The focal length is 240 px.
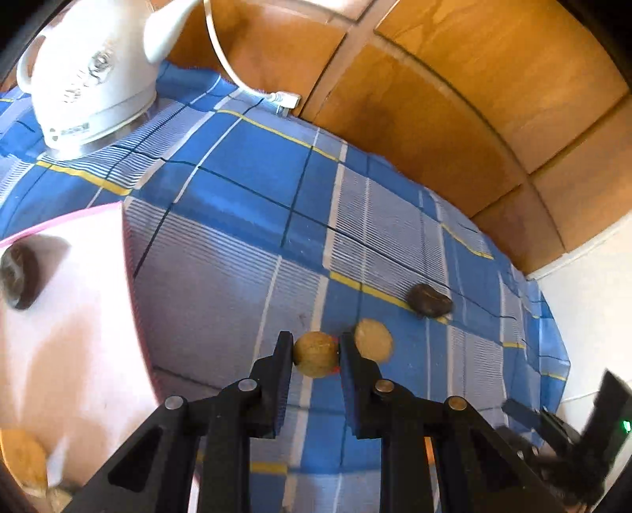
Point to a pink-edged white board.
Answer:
(79, 299)

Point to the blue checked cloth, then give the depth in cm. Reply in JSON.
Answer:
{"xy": [245, 189], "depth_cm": 19.5}

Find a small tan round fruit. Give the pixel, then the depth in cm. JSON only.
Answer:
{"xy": [316, 354], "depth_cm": 10.5}

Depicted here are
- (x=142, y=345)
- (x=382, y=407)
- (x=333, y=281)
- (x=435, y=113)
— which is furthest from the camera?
(x=435, y=113)

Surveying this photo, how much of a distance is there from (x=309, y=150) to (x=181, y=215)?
0.17m

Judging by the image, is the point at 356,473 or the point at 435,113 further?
the point at 435,113

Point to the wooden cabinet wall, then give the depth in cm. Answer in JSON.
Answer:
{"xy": [454, 98], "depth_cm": 23.0}

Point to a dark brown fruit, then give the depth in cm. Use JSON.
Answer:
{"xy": [430, 300], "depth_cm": 20.8}

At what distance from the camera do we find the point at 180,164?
17.4 centimetres

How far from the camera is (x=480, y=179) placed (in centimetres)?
33.6

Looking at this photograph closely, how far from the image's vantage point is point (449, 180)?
357mm

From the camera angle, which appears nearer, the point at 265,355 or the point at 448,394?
the point at 265,355

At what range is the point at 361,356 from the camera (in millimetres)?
94

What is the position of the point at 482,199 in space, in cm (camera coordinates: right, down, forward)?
(32.7, -14.7, 37.2)

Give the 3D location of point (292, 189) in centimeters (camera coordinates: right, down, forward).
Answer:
(-2.1, -8.2, 22.2)

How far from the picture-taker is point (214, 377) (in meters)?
0.13

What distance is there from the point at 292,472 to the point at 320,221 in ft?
0.68

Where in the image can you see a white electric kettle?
[89, 75]

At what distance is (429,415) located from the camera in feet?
0.20

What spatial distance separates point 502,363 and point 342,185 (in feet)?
1.23

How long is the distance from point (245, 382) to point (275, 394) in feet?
0.04

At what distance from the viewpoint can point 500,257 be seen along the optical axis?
43.8 cm

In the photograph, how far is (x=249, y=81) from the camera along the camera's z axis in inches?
9.90
